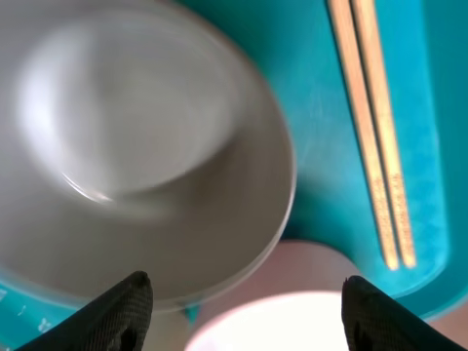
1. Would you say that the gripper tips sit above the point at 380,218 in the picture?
No
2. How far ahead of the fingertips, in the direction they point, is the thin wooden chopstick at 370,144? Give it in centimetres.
About 7 centimetres
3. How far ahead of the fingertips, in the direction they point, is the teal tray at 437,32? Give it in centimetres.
About 7 centimetres
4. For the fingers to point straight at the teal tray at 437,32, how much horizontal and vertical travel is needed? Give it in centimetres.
Right: 8 centimetres, up: 7 centimetres
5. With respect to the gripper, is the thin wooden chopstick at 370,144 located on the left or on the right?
Right
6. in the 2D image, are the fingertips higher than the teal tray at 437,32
No
